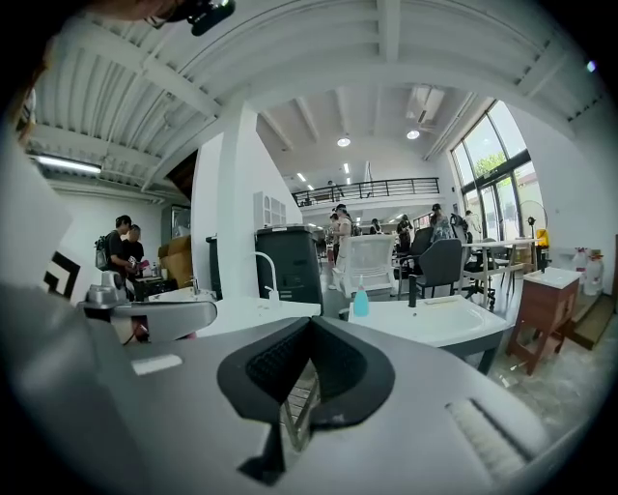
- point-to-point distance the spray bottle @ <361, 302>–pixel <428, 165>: 7.1 meters
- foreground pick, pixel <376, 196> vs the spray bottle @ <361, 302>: The spray bottle @ <361, 302>
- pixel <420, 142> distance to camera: 4.4 meters
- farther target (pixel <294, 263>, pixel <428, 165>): Pixel <428, 165>
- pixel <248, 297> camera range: 1.0 meters
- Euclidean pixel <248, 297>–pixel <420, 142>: 7.6 meters
